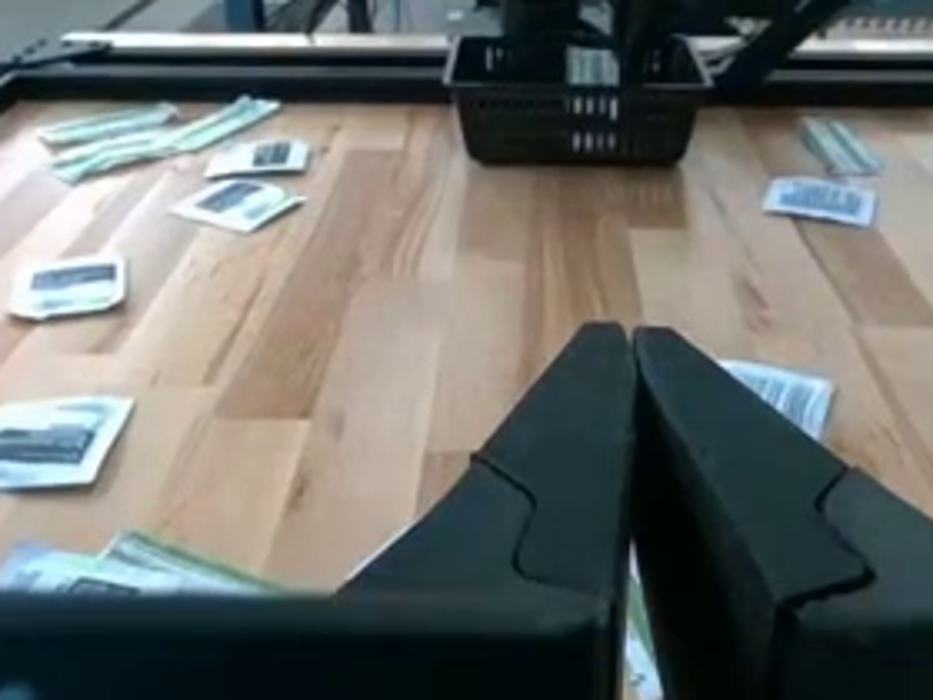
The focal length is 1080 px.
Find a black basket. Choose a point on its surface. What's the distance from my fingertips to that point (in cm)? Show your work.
Where the fingertips would meet: at (645, 392), depth: about 11.0 cm
Black basket: at (541, 121), depth: about 63.5 cm
Ahead = object depth - fingertip depth = 63.5 - 11.0 = 52.5 cm
Right of the fingertips: about -1.2 cm
Down from the fingertips: about -6.7 cm
Straight-line distance = sqrt(ahead^2 + right^2 + down^2) = sqrt(52.5^2 + (-1.2)^2 + (-6.7)^2) = 52.9 cm
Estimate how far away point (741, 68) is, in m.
0.748
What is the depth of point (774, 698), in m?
0.063
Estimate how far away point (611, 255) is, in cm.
53.8
